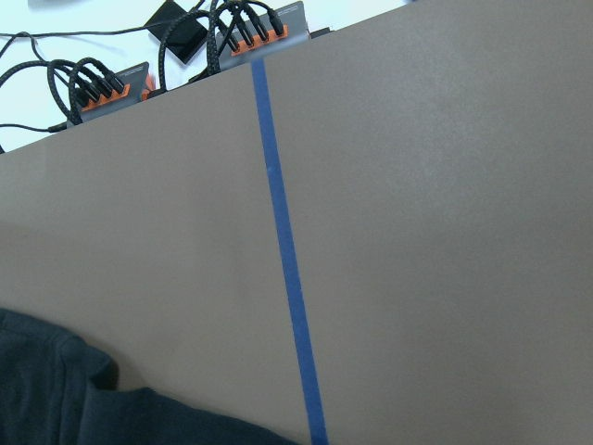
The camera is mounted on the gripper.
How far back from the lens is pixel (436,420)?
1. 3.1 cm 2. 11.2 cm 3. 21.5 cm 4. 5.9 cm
3
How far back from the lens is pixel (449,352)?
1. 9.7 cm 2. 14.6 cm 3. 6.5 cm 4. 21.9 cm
4
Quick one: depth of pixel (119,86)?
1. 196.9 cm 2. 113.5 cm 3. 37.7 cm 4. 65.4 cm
3
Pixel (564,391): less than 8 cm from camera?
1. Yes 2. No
2
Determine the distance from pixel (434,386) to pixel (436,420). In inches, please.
0.6 in.
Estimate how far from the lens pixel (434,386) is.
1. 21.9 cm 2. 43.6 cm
1
